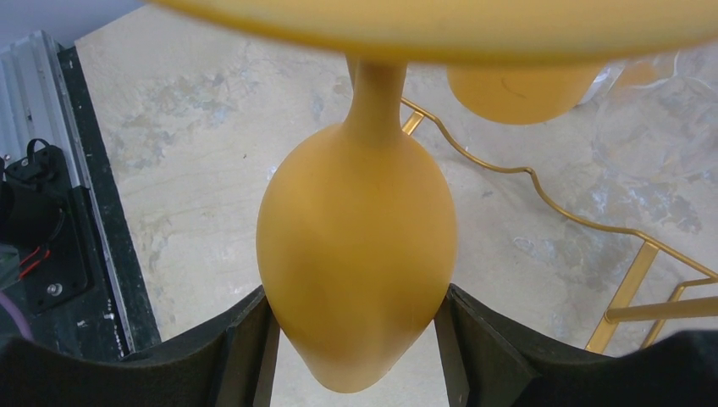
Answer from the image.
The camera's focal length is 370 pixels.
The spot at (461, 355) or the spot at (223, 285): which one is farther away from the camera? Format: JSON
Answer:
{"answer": "spot at (223, 285)"}
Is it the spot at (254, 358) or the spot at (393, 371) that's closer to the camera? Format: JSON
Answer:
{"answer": "spot at (254, 358)"}
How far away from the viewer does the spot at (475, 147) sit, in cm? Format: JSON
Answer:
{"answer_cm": 39.3}
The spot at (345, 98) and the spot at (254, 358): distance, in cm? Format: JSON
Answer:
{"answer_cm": 37.7}
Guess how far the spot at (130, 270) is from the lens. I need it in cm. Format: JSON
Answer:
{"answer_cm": 40.7}
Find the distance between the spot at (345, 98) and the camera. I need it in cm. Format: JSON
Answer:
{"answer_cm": 43.1}
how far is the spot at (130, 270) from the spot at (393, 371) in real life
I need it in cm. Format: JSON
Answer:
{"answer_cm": 30.7}
